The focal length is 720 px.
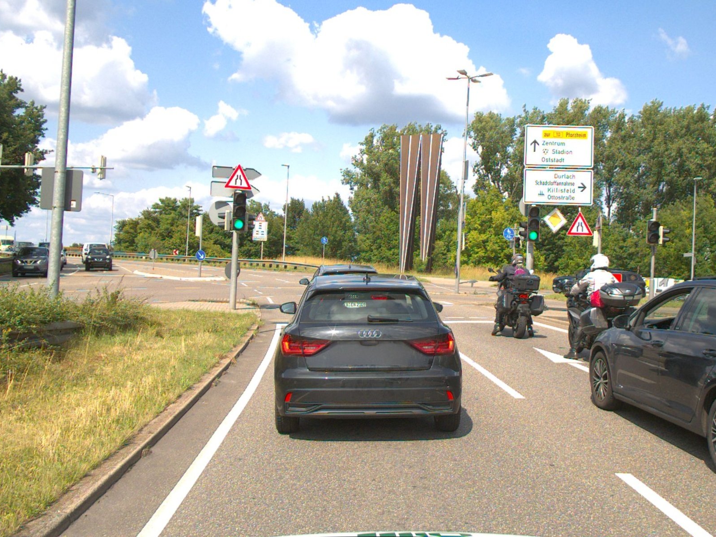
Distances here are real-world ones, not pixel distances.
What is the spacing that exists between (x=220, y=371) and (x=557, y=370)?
15.9ft

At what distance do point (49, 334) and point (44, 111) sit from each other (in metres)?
51.4

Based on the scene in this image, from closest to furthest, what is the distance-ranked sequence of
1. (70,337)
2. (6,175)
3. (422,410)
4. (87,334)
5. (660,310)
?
(422,410), (660,310), (70,337), (87,334), (6,175)

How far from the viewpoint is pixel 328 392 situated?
240 inches

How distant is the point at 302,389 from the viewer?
6.18m

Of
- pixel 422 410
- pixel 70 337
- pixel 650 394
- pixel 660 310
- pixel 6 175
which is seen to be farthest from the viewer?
pixel 6 175

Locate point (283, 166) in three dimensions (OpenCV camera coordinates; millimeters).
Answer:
(-6194, -8087, 59958)

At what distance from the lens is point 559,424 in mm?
6962

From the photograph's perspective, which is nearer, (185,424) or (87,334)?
(185,424)

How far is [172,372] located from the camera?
8865 mm

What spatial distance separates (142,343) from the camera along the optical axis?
11.4 metres

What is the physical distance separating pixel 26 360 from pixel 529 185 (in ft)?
60.2

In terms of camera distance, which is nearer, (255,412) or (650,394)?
(650,394)

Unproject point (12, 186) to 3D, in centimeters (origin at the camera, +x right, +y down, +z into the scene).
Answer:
(-2158, -489, 4575)

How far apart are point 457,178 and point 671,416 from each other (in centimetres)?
3781

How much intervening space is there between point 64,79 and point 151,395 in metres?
5.58

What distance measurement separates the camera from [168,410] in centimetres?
723

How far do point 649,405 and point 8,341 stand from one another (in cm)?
637

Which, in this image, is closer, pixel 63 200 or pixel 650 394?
pixel 650 394

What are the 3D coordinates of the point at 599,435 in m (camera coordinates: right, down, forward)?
(2.26, 1.49, 6.70)

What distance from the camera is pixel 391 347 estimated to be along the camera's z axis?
20.6ft

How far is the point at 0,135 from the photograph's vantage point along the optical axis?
43.2 meters

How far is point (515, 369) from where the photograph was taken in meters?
10.5
